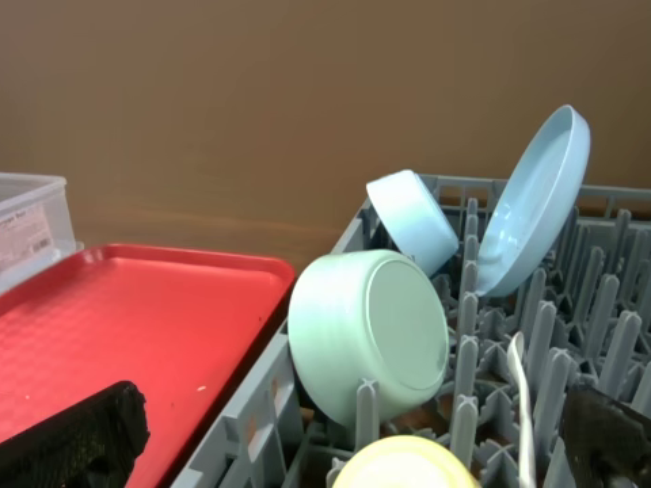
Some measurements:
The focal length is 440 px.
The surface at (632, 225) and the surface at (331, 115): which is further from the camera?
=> The surface at (331, 115) is more distant.
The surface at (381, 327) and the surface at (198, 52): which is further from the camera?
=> The surface at (198, 52) is more distant.
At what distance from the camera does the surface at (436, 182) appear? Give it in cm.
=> Around 54.8 cm.
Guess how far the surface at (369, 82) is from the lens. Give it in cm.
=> That's 55.8 cm.
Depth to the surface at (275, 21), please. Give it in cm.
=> It's about 56.4 cm away.
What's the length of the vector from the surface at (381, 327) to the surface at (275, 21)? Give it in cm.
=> Around 46.6 cm, point to point.
